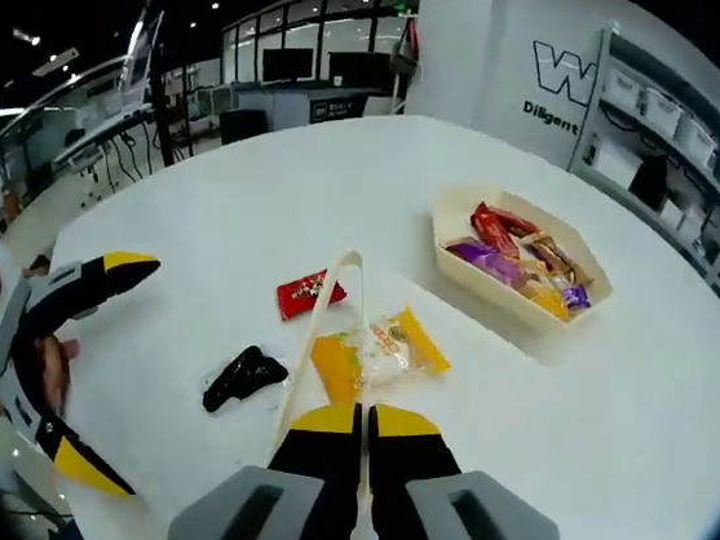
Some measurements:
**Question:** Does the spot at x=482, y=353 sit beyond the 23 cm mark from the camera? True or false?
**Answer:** false

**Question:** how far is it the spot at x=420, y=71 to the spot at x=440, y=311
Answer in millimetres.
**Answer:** about 2643 mm

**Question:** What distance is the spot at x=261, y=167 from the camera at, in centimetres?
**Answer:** about 38.7 cm

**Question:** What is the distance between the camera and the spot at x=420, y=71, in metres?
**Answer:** about 1.991 m

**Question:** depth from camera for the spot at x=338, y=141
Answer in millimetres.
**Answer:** about 507 mm

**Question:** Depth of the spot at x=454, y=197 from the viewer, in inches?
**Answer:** about 11.5 in

